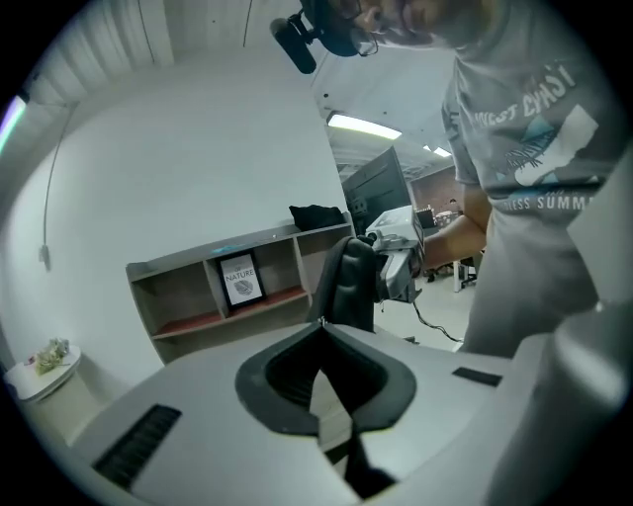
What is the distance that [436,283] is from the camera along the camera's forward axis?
2.19m

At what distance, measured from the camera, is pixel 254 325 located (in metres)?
0.57

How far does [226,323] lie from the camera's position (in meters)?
0.53

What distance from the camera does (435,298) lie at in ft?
5.88

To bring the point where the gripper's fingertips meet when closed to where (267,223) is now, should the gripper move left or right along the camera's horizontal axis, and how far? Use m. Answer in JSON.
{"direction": "left", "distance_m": 0.223}

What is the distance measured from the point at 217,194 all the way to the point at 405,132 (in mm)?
3305

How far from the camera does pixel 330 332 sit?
0.10 metres

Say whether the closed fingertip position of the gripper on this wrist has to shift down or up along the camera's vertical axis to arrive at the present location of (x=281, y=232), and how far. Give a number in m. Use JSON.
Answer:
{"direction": "up", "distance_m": 0.134}

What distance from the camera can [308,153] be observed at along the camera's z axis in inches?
26.60

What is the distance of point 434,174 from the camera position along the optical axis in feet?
10.87

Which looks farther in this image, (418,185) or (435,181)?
(418,185)

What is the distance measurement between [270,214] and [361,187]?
0.78 m

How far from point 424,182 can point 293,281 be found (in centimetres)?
495.7

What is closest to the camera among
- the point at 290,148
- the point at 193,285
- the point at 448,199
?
the point at 193,285

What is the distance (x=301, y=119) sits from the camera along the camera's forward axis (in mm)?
660

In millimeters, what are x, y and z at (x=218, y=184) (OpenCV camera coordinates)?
(-417, -281, 519)

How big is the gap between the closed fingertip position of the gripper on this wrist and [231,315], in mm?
482

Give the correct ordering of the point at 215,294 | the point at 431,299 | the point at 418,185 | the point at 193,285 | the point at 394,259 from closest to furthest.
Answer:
the point at 394,259 → the point at 215,294 → the point at 193,285 → the point at 431,299 → the point at 418,185

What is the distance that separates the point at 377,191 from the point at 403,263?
94.0cm

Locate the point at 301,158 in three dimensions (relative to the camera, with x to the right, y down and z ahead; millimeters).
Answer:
(-86, -459, 661)

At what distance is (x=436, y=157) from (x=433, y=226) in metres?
3.05

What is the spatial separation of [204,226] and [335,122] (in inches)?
65.49

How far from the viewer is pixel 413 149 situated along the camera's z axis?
2734 millimetres

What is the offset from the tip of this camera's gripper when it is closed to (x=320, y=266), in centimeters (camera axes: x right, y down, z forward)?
(0.3, 1.5, 58.3)

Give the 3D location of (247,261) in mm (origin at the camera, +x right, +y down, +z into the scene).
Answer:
(-280, 38, 556)

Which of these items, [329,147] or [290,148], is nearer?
[290,148]

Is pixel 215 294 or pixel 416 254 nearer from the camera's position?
pixel 416 254
